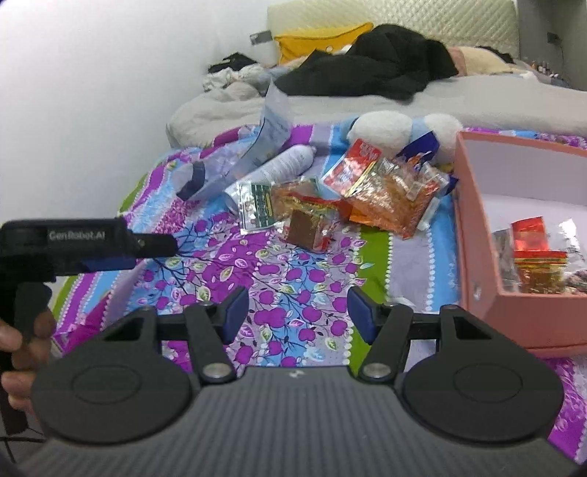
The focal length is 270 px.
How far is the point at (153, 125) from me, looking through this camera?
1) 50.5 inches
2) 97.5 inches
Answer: 1
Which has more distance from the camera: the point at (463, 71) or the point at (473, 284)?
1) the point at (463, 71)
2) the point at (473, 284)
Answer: 1
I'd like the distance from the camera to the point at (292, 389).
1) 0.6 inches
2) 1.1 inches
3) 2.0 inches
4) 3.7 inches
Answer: 3
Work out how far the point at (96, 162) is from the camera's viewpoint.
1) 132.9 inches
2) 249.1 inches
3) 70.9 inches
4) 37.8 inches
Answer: 4
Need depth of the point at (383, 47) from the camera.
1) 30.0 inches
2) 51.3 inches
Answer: 1
